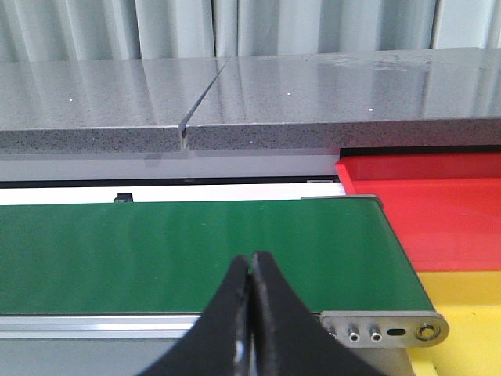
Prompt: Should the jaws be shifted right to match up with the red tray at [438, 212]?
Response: yes

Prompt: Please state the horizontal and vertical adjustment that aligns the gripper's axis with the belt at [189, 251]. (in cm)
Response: left by 5.3 cm / down by 9.6 cm

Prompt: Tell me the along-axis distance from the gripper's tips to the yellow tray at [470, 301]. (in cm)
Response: 18.2 cm

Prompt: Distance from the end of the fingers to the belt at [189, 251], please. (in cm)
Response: 21.0 cm

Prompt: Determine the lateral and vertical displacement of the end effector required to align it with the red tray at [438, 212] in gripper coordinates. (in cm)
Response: right by 22.9 cm / down by 13.5 cm

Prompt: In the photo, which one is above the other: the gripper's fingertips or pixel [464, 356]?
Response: the gripper's fingertips

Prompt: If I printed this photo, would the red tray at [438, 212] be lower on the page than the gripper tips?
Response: no

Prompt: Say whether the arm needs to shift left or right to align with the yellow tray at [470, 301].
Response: right

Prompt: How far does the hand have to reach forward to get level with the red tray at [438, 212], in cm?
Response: 33.7 cm

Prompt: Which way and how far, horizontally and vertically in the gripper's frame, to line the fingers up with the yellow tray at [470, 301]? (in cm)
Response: right by 18.8 cm / down by 14.6 cm

